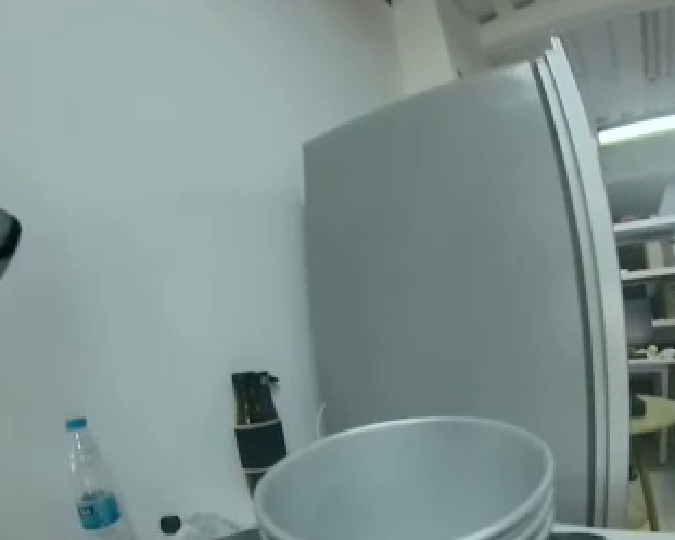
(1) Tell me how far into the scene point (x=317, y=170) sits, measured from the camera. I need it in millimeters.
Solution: The depth is 742 millimeters.
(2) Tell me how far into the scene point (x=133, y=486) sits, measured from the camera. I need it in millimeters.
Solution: The depth is 456 millimeters.
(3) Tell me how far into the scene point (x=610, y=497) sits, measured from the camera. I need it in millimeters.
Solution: The depth is 287 millimeters.
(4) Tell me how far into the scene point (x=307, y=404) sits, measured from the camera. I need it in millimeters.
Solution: The depth is 735 millimeters.
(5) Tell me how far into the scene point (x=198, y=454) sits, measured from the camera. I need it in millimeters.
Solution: The depth is 547 millimeters.
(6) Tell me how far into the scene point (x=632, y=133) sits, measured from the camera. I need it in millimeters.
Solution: The depth is 1924 millimeters.
